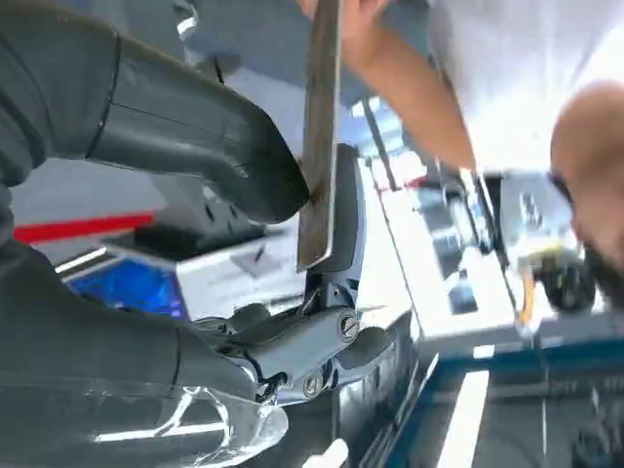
1. Which of these two is further from the camera: point (572, 33), point (535, 248)?
point (535, 248)
2. What is the depth value of point (606, 83) (mm)?
around 621 mm
3. Camera distance of point (507, 23) (mm)?
around 629 mm
4. Distance, point (606, 83) to point (572, 33) (mm)?
around 89 mm
5. Calculate the distance from point (544, 49) to point (535, 248). Report lengths in mm.
around 1191 mm
6. distance camera point (544, 49)
Report lengths in mm.
around 623 mm
7. Length of the straight line joining point (561, 65) and point (507, 23) (mm)?
around 100 mm
8. please estimate depth for point (561, 65)
Report lengths in mm.
around 625 mm
